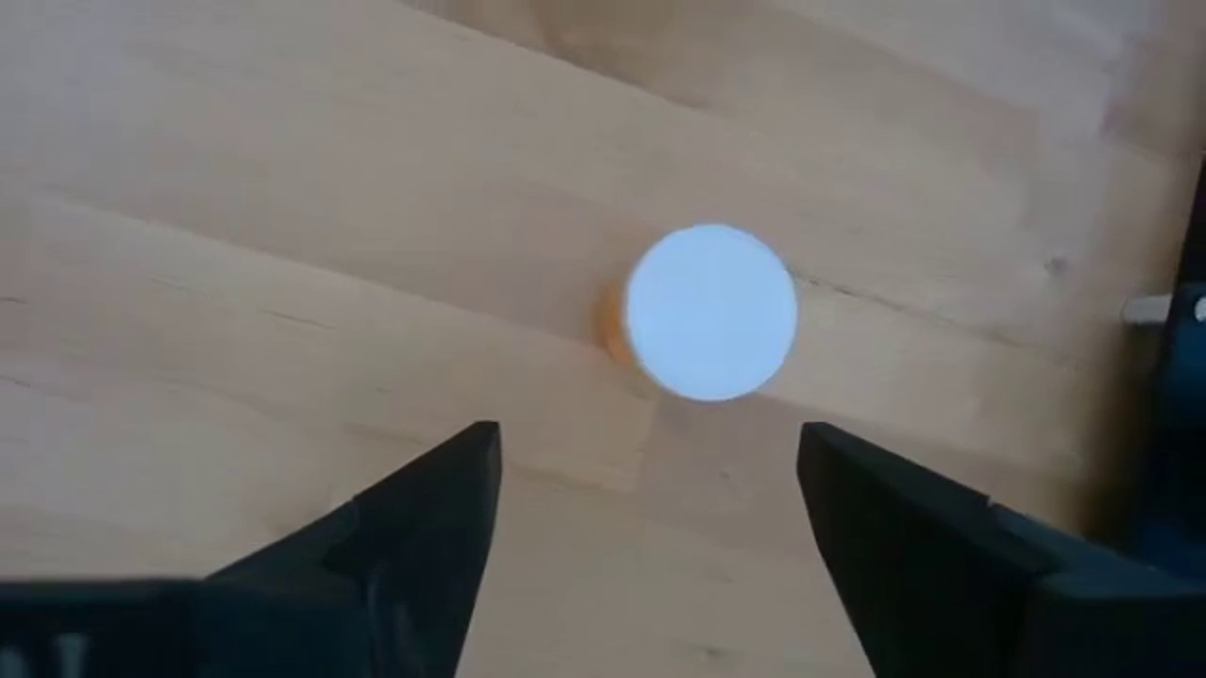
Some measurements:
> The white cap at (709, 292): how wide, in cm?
Looks like 4.5 cm.
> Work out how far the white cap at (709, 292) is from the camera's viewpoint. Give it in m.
About 0.153 m from the camera.
